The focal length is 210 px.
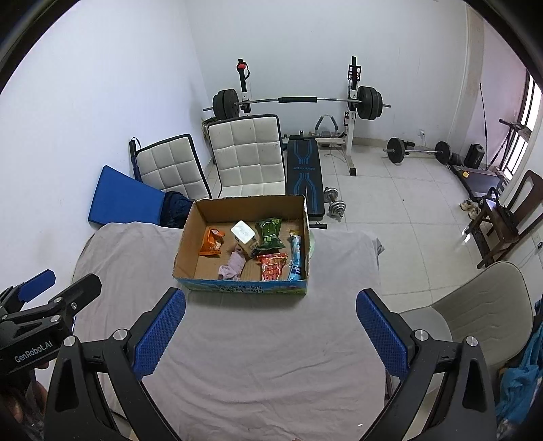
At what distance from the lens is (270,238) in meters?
0.546

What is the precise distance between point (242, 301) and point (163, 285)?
254 millimetres

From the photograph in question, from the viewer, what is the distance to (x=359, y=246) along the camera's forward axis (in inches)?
22.28

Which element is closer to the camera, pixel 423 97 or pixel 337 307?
pixel 337 307

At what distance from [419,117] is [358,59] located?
37.44 inches

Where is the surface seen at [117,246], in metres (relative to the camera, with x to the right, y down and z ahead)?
(-0.590, 0.063, 0.650)

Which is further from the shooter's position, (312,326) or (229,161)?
(229,161)

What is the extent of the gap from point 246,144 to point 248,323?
89.4 centimetres

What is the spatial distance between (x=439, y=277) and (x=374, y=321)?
1570 mm

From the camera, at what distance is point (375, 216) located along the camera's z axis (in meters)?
1.474

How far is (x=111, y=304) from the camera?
1.682 feet

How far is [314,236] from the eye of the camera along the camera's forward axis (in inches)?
23.73

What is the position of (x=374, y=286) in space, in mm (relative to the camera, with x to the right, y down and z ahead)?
(273, 149, 490)

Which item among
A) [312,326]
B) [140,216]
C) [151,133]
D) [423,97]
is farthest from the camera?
[423,97]

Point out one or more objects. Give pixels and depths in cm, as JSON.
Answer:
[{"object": "white tissue pack", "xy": [243, 232], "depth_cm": 52.2}, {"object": "open cardboard box", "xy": [187, 234], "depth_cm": 54.2}, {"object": "blue tube", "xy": [296, 258], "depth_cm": 52.8}, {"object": "red packet", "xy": [273, 266], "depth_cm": 51.7}, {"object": "orange snack bag", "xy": [211, 242], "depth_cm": 57.6}, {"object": "green packet", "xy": [269, 232], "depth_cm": 56.0}]

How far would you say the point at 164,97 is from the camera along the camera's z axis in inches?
44.60

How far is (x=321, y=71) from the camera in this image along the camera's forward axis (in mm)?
1494

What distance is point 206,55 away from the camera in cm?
141.5
